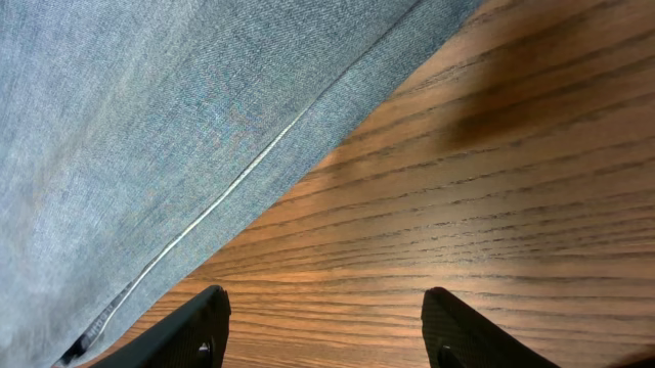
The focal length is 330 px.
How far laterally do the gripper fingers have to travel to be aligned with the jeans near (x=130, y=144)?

104 mm to the left

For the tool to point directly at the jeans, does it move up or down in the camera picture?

up

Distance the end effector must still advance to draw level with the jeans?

around 96 mm

